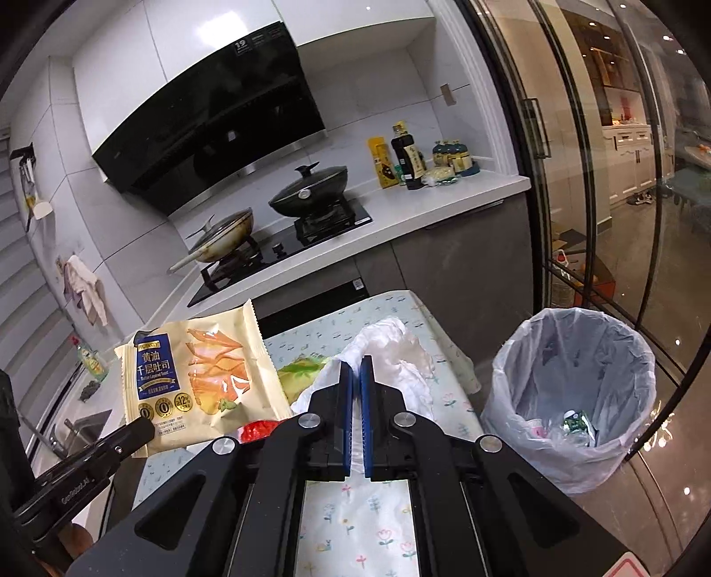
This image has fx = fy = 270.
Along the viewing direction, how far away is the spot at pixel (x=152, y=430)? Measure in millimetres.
143 mm
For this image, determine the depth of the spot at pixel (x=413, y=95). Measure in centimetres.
104.9 cm
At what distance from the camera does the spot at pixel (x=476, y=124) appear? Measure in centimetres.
82.4 cm
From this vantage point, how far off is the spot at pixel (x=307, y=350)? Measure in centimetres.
54.7 cm
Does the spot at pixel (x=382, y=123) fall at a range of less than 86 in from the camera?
yes
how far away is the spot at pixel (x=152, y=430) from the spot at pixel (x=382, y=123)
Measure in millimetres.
1364 mm
